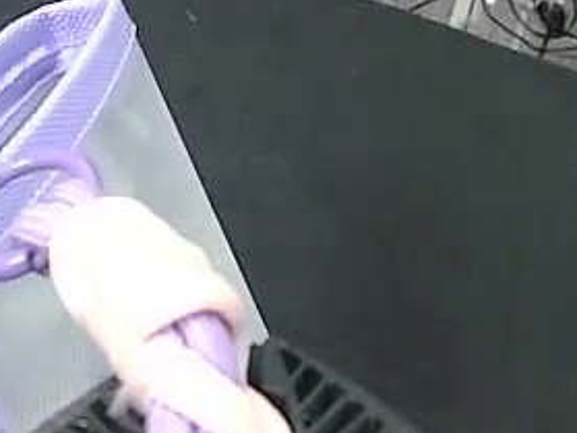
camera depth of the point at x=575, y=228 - 39.9 centimetres
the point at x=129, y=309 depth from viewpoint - 11.4 centimetres
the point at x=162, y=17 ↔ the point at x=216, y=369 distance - 32.7 centimetres
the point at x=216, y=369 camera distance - 11.3 centimetres
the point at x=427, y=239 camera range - 38.8 centimetres
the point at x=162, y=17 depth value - 41.7 centimetres
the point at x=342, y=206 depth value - 39.0 centimetres
